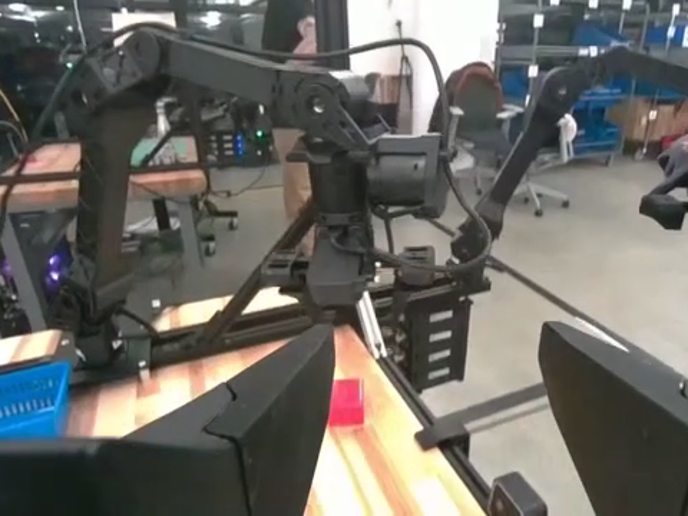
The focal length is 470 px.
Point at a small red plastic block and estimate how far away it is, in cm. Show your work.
Position in the image: (346, 410)
Endpoints: (346, 379), (346, 426)
Size in pixels = 426 - 379 = 47 px
Physical size ~ 5.9 cm
Distance from the camera = focal length * physical size / size in pixels = 470 * 5.9 / 47 = 59.0 cm
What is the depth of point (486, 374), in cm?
214.3
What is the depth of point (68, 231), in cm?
214.5
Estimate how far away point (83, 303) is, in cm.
59.5
